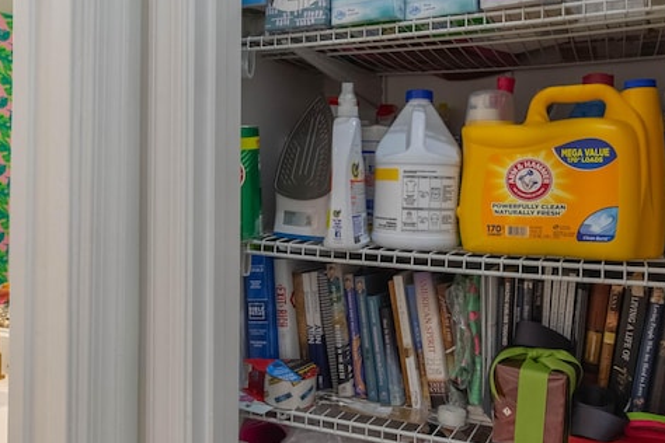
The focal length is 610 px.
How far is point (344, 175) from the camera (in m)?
1.050
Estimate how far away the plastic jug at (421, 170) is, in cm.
99.3
